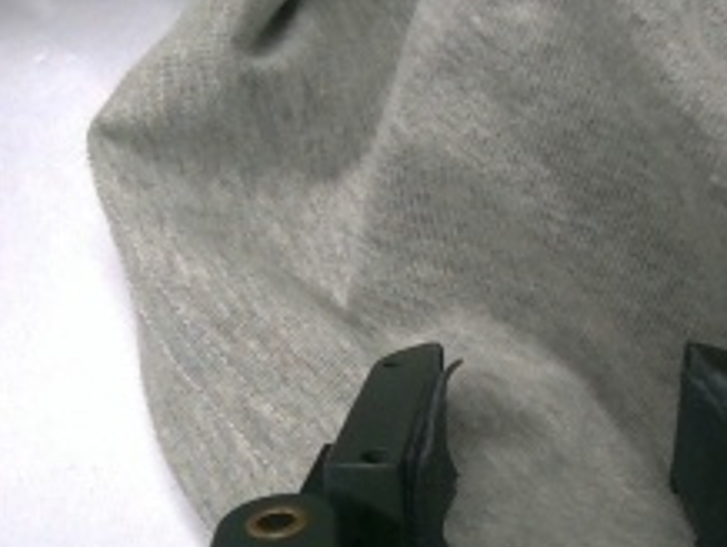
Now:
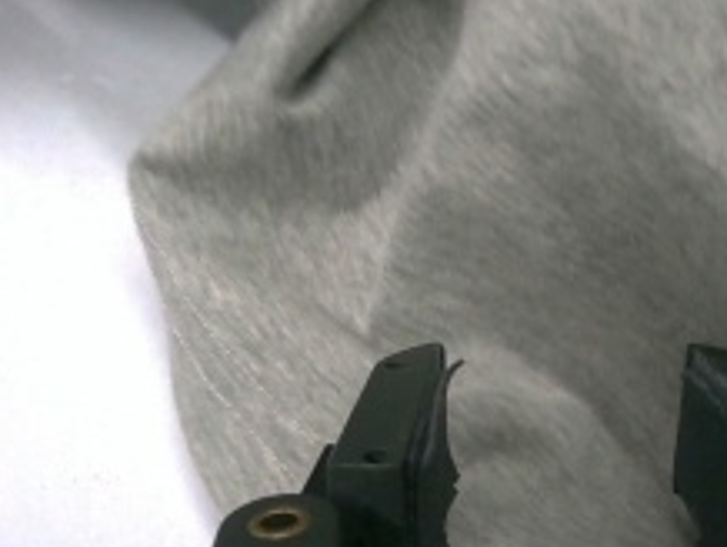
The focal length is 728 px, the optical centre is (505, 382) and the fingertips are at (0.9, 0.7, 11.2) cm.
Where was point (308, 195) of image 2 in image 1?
[283, 162]
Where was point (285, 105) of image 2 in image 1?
[248, 58]
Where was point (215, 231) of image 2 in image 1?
[181, 202]
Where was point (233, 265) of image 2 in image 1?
[201, 237]
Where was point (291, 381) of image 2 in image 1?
[264, 362]
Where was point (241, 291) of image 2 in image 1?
[209, 265]
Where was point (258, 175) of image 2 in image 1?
[225, 139]
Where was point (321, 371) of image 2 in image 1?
[297, 351]
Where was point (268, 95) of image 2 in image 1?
[228, 47]
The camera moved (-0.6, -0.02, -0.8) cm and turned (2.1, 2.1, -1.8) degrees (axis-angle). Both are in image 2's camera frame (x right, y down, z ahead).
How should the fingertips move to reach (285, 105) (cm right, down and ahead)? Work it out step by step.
Match in image 1: (248, 58)
Lens distortion: small
With the camera's turn undone = (248, 58) rotated by (-2.1, -2.1, 1.8) degrees = (232, 77)
Disparity in x = 232 - 285 = -53 px
Pixels from centre = 232 - 505 = -273 px
Depth = (focal length × move right - pixels from centre × move ahead) / disparity = (728 × (-0.6) - (-273) × (-0.8)) / (-53) = (-436.8 - 218.4) / (-53) = -655.2 / (-53) = 12.4 cm
Right of the camera = (x - centre x) × depth / focal length = (285 - 505) × 12.4 / 728 = -3.7 cm
Down from the camera = (y - centre y) × depth / focal length = (105 - 382) × 12.4 / 728 = -4.7 cm
From the fingertips = (right, down, depth) - fingertips = (-3.7, -4.7, 12.4) - (0.9, 0.7, 11.2) = (-4.6, -5.4, 1.2) cm
Would the fingertips close on that exact spot? no
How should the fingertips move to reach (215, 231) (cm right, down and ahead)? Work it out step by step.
Match in image 1: (181, 202)
Lens distortion: small
With the camera's turn undone = (181, 202) rotated by (-2.1, -2.1, 1.8) degrees = (157, 217)
Disparity in x = 157 - 215 = -58 px
Pixels from centre = 157 - 505 = -348 px
Depth = (focal length × move right - pixels from centre × move ahead) / disparity = (728 × (-0.6) - (-348) × (-0.8)) / (-58) = (-436.8 - 278.4) / (-58) = -715.2 / (-58) = 12.3 cm
Right of the camera = (x - centre x) × depth / focal length = (215 - 505) × 12.3 / 728 = -4.9 cm
Down from the camera = (y - centre y) × depth / focal length = (231 - 382) × 12.3 / 728 = -2.6 cm
From the fingertips = (right, down, depth) - fingertips = (-4.9, -2.6, 12.3) - (0.9, 0.7, 11.2) = (-5.8, -3.3, 1.1) cm
Would the fingertips close on that exact spot? no
